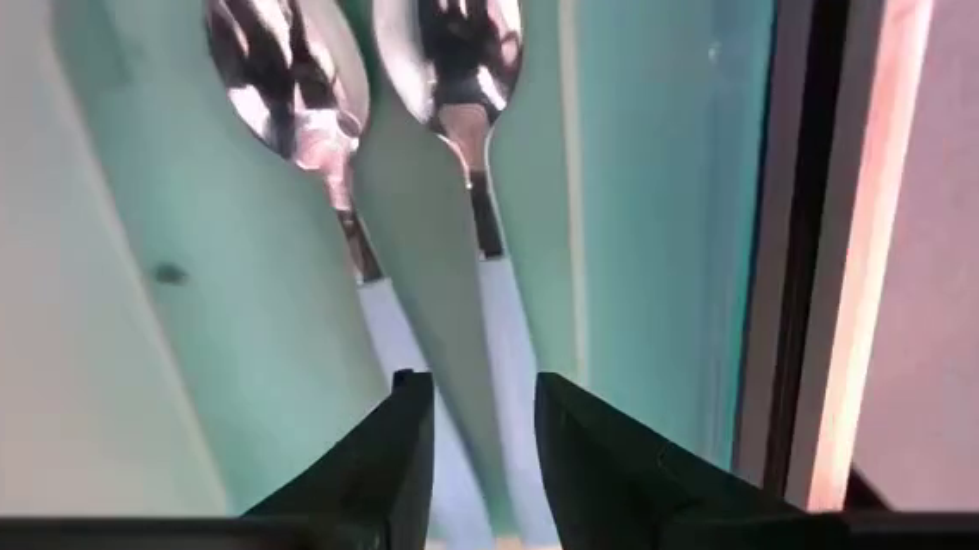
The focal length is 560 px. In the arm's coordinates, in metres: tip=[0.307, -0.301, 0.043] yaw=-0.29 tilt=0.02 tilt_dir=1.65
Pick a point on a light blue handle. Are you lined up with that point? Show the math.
Light blue handle: at (512, 362)
Spot straight below the gripper: (485, 331)
Offset right in the image ~ 0.008 m
Offset up in the image ~ -0.009 m
Image right, in the arm's axes = (cos(yaw), sin(yaw)) = (cos(-0.29), sin(-0.29)) = (0.958, -0.286)
Image up, in the arm's axes = (-sin(yaw), cos(yaw)) = (0.286, 0.958)
Move = offset right * image right + offset up * image up = 0.008 * (0.958, -0.286) + (-0.009) * (0.286, 0.958) = (0.005, -0.011) m
New position = tip + move = (0.307, -0.301) + (0.005, -0.011) = (0.312, -0.312) m
Distance to move = sqrt(0.005**2 + (-0.011)**2) = 0.012 m
Lined up (within 0.02 m)? 0.012 < 0.02, so yes
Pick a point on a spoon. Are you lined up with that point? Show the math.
Spoon: at (283, 49)
Spot straight below the gripper: (485, 331)
Offset right in the image ~ -0.042 m
Offset up in the image ~ 0.065 m
Image right, in the arm's axes = (cos(yaw), sin(yaw)) = (cos(-0.29), sin(-0.29)) = (0.958, -0.286)
Image up, in the arm's axes = (-sin(yaw), cos(yaw)) = (0.286, 0.958)
Move = offset right * image right + offset up * image up = -0.042 * (0.958, -0.286) + 0.065 * (0.286, 0.958) = (-0.022, 0.074) m
New position = tip + move = (0.307, -0.301) + (-0.022, 0.074) = (0.285, -0.227) m
Distance to move = sqrt((-0.022)**2 + 0.074**2) = 0.077 m
Lined up (within 0.02 m)? 0.077 >= 0.02, so no
